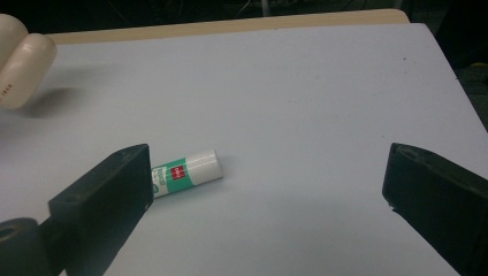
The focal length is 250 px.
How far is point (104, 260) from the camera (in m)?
0.065
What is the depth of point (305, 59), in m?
0.313
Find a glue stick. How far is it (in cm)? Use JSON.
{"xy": [193, 169], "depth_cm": 20.2}
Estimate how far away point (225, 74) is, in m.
0.323
